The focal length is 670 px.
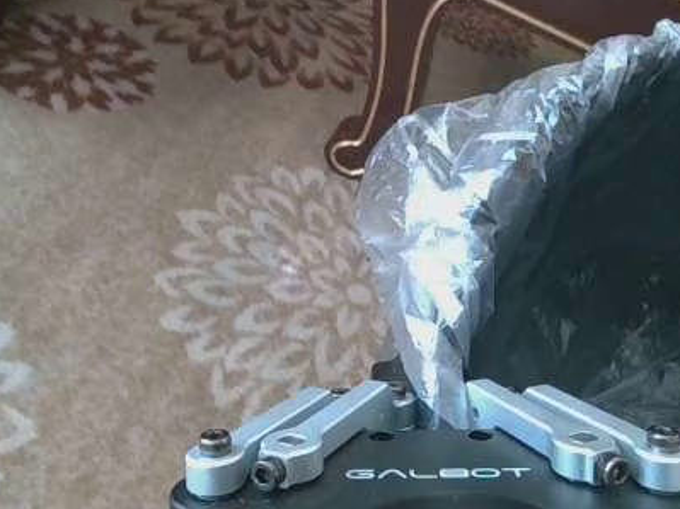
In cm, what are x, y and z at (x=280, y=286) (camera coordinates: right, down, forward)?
(-6.7, 3.6, 77.7)

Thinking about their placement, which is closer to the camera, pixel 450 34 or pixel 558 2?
pixel 558 2

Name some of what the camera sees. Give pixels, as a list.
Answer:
- clear plastic liner (433, 228)

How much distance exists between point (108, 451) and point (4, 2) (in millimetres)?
589

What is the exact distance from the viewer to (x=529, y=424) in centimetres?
14.7

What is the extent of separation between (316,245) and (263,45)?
1.400 feet

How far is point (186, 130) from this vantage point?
90.2 cm

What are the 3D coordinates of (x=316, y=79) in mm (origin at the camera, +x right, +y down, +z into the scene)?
(-37, -281, 1068)

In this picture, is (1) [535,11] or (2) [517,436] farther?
(1) [535,11]

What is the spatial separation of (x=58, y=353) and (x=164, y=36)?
562 mm

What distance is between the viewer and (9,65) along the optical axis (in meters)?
0.877

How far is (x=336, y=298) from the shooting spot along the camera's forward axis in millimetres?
791

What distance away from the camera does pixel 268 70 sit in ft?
3.430

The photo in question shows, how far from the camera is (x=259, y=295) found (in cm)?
76.2

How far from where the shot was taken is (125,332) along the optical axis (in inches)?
26.90

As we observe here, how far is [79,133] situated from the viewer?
2.750 feet

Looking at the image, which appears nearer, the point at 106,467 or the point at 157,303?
the point at 106,467

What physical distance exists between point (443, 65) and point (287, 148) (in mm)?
441
